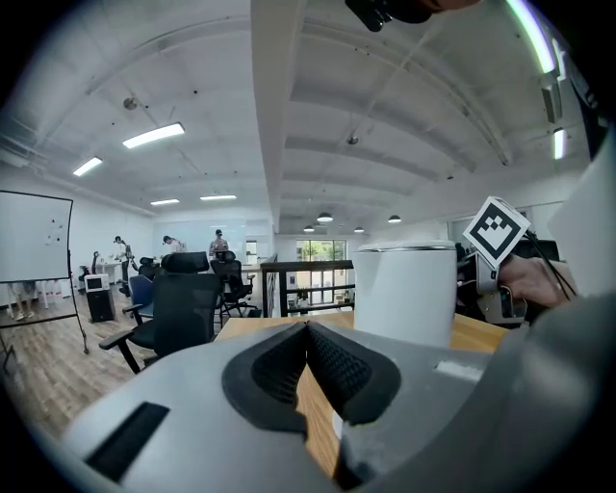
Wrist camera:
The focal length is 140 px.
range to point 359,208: 662.7 centimeters
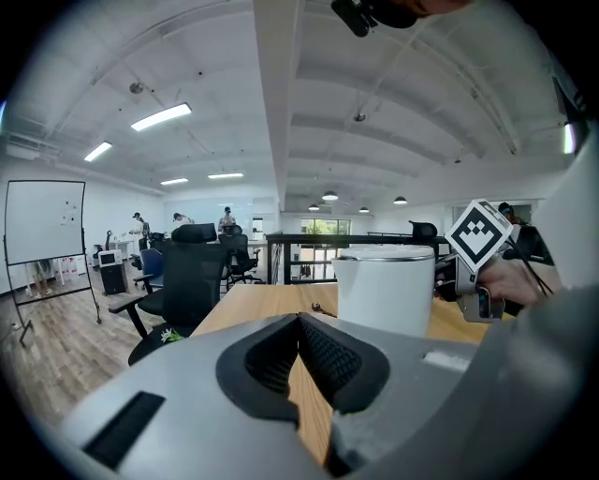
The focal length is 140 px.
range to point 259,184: 529.8 centimeters
